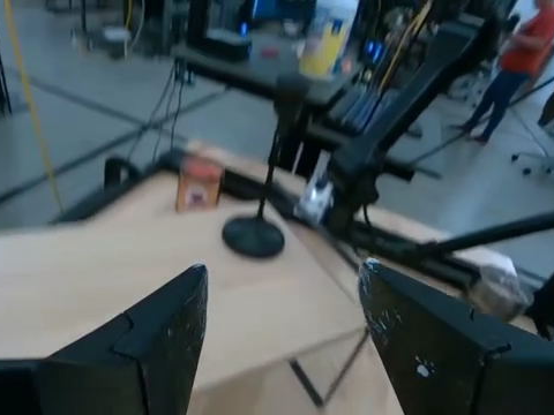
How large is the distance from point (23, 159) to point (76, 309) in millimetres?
2202

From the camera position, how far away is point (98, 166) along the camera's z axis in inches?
85.69

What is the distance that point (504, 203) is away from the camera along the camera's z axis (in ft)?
10.46

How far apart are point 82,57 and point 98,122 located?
4.991 feet

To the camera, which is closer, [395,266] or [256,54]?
[395,266]

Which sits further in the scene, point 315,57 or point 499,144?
point 499,144

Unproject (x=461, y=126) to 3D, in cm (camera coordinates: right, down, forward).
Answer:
(207.5, -92.2, 440.7)

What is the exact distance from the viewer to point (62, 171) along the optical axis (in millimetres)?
2034

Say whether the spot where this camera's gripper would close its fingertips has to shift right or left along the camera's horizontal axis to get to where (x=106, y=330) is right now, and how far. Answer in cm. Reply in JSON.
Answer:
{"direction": "left", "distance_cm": 3.2}

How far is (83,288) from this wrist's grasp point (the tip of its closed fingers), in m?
0.24

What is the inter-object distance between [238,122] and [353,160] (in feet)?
8.80

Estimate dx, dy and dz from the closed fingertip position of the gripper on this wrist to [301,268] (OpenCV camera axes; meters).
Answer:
(0.023, 0.042, 0.274)

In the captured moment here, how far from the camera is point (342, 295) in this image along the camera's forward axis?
0.36m

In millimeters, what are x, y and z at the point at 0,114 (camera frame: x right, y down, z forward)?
(-1859, -626, 2352)

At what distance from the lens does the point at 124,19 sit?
4.17m

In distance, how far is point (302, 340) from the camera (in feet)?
1.01

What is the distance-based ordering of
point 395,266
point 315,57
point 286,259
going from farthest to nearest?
point 315,57 > point 395,266 > point 286,259

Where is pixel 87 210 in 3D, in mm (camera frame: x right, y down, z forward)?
(-300, 5, 566)

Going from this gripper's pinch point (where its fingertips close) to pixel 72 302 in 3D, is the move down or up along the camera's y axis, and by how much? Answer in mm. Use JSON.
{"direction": "down", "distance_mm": 54}

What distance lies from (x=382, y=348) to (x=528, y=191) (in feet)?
13.44

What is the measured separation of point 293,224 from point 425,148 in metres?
0.54

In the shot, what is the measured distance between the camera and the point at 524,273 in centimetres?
237.7

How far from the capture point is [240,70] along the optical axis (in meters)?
1.00

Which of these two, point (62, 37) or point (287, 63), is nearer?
point (287, 63)

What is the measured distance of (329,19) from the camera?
38.96 inches

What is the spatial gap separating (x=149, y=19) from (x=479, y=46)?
4425mm

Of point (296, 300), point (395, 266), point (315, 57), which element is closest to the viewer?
point (296, 300)
